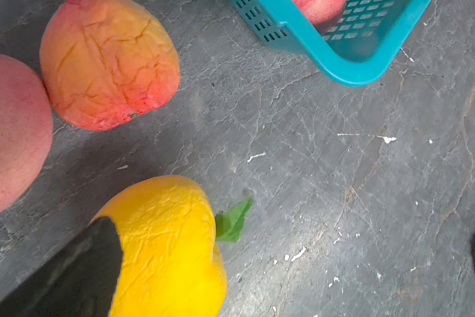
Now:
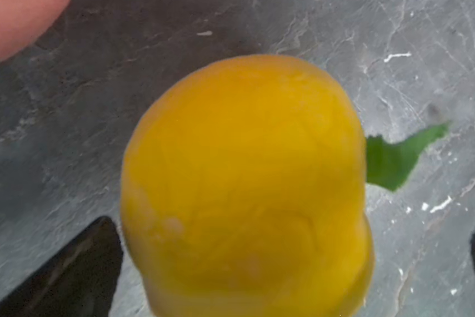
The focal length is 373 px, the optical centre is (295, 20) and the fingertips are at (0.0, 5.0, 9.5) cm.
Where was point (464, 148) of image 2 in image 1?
[311, 210]
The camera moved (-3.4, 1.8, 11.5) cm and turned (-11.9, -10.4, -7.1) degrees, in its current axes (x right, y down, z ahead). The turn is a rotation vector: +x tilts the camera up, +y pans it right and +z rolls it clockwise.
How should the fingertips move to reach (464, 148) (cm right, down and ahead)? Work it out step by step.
Same point in image 1: (311, 210)
Lens distortion: small
Without the rotation = (311, 210) rotated by (11.9, 10.4, 7.1) degrees = (358, 128)
Parallax in x = 358 - 464 = -106 px
Pixels from centre = 358 - 295 = 63 px
Depth = (focal length × move right - pixels from centre × move ahead) / parallax = (373 × (-3.4) - 63 × 11.5) / (-106) = (-1268.2 - 724.5) / (-106) = -1992.7 / (-106) = 18.8 cm
Right of the camera ≈ 8.5 cm
Down from the camera ≈ 6.0 cm
From the fingertips = (right, down, depth) - fingertips = (8.5, 6.0, 18.8) - (0.0, 5.0, 9.5) = (8.5, 1.0, 9.3) cm
Between the fingers? no
